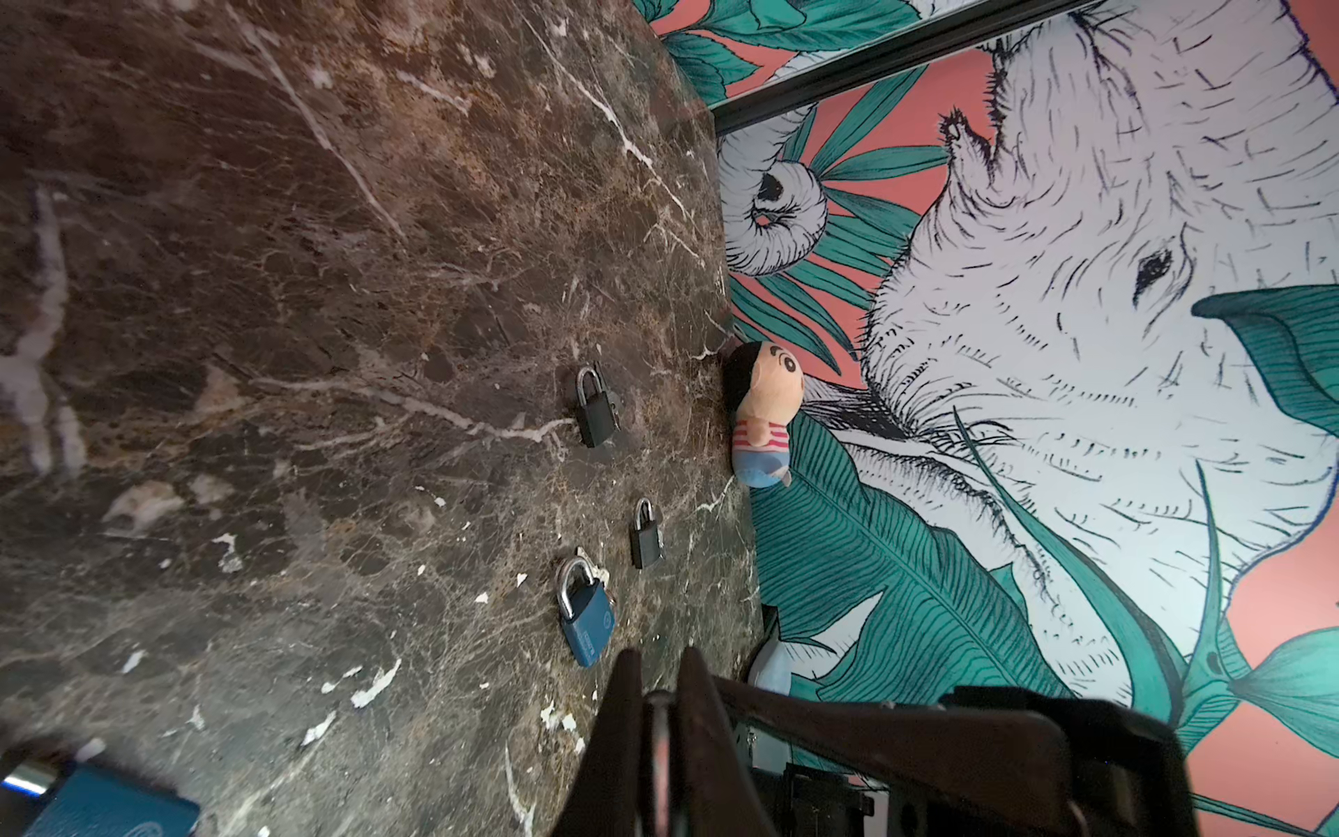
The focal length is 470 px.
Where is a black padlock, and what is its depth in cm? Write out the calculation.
Position in the image: (597, 416)
Opposite edges: (588, 366), (601, 443)
Size in pixels = sqrt((601 - 588)**2 + (443 - 366)**2) = 78 px
Actual size ~ 5.3 cm
Depth = focal length * actual size / size in pixels = 470 * 5.3 / 78 = 31.9 cm
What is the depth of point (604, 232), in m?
0.38
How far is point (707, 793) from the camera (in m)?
0.06
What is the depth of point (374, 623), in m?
0.19
